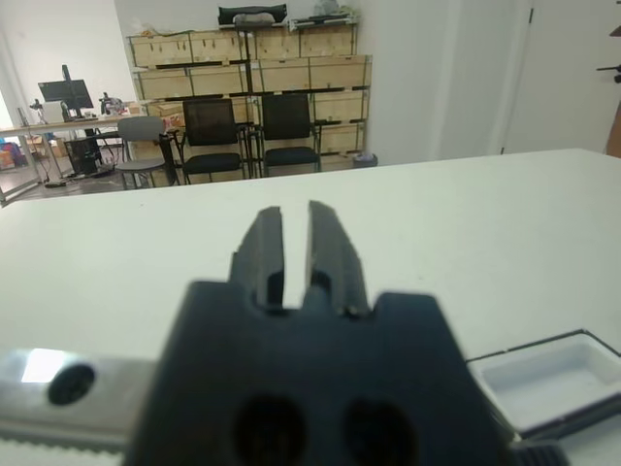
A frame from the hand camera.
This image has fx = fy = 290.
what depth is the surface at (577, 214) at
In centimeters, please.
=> 39.3 cm
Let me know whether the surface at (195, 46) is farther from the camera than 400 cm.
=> No
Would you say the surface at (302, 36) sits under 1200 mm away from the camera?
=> No
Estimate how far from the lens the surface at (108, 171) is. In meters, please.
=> 3.180 m
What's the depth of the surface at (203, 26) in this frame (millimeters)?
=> 2288 mm
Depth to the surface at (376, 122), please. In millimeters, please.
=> 2540 mm
